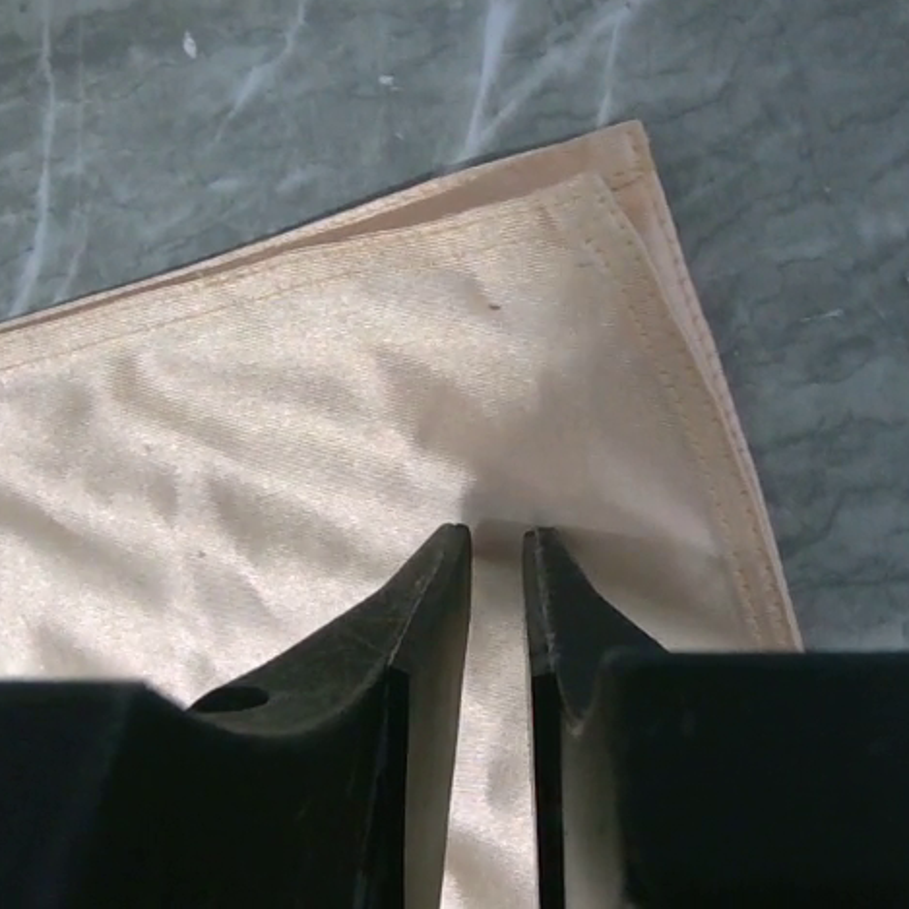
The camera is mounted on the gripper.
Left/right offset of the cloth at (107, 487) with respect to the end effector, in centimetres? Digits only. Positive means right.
-7.7
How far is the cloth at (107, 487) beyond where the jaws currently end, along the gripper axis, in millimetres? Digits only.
16
